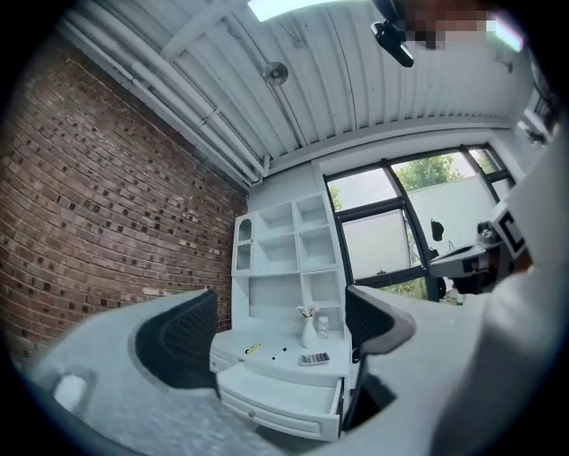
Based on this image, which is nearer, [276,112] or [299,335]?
[299,335]

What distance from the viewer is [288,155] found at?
1.808 metres

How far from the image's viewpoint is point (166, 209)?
34.25 inches

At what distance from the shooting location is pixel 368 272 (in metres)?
1.398

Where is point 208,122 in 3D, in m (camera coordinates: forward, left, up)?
(1.029, 0.729, 1.003)

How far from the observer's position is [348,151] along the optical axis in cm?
153.5

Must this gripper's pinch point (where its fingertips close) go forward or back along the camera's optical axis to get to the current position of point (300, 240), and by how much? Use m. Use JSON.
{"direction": "forward", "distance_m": 0.987}

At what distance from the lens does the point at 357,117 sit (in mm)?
1294

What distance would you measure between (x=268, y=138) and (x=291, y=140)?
0.305 metres

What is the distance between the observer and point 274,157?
1902 millimetres

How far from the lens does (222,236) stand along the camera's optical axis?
4.564 ft

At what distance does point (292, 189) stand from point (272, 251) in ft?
2.797

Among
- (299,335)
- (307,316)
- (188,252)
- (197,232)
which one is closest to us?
(307,316)

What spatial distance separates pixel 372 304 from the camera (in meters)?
0.052

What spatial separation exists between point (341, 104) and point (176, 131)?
6.030 feet

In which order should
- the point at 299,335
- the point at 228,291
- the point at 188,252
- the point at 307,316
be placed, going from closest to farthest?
1. the point at 307,316
2. the point at 299,335
3. the point at 188,252
4. the point at 228,291

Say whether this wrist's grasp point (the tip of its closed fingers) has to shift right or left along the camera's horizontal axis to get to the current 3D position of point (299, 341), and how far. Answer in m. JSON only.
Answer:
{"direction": "right", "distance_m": 0.108}

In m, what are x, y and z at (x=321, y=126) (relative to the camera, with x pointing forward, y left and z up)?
(1.456, -0.495, 1.261)

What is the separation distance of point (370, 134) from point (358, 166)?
0.470 m

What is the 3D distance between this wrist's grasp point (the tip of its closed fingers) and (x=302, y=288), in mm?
911

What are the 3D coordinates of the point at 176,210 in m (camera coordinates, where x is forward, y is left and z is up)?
(0.950, 0.890, 0.116)

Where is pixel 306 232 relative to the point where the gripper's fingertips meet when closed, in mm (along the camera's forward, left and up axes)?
(979, -186, -8)

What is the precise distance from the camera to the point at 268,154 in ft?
6.067

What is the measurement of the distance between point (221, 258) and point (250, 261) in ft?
1.204

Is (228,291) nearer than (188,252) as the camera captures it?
No

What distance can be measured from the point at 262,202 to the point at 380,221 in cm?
160.1

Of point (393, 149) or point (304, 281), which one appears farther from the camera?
point (393, 149)
